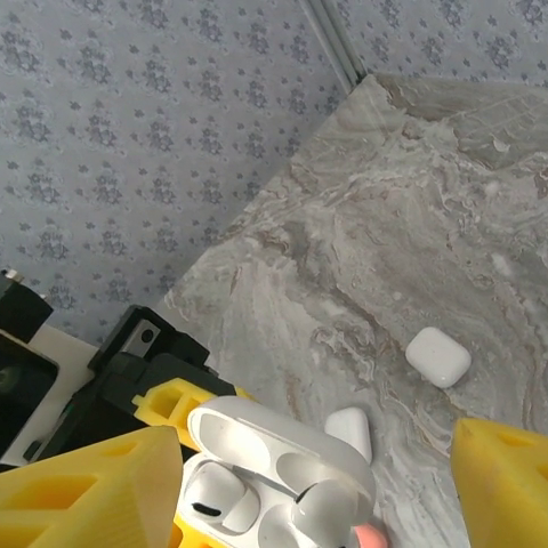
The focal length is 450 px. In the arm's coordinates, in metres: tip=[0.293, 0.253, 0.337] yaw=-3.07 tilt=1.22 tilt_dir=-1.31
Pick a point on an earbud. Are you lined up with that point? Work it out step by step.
Earbud: at (219, 499)
Where the gripper would land if lowered vertically: (376, 485)
Offset right in the picture ≈ -0.044 m
Offset up in the picture ≈ 0.001 m
Picture right, in the arm's axes = (cos(yaw), sin(yaw)) = (cos(-3.07), sin(-3.07)) = (-0.997, -0.072)
Picture up, in the arm's axes = (-sin(yaw), cos(yaw)) = (0.072, -0.997)
Move = offset right × picture right + offset up × picture up = -0.044 × (-0.997, -0.072) + 0.001 × (0.072, -0.997) = (0.044, 0.002) m
Target = tip + move = (0.293, 0.253) + (0.044, 0.002) = (0.337, 0.255) m
Length of the move = √(0.044² + 0.002²) = 0.044 m
Lined up (within 0.02 m)? 0.044 ≥ 0.02, so no
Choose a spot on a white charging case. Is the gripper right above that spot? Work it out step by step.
White charging case: at (280, 456)
Where the gripper would land if lowered vertically: (376, 485)
Offset right in the picture ≈ -0.023 m
Offset up in the picture ≈ 0.010 m
Picture right, in the arm's axes = (cos(yaw), sin(yaw)) = (cos(-3.07), sin(-3.07)) = (-0.997, -0.072)
Picture up, in the arm's axes = (-sin(yaw), cos(yaw)) = (0.072, -0.997)
Move = offset right × picture right + offset up × picture up = -0.023 × (-0.997, -0.072) + 0.010 × (0.072, -0.997) = (0.024, -0.008) m
Target = tip + move = (0.293, 0.253) + (0.024, -0.008) = (0.317, 0.245) m
Length of the move = √(0.024² + (-0.008)²) = 0.025 m
Lined up (within 0.02 m)? 0.025 ≥ 0.02, so no
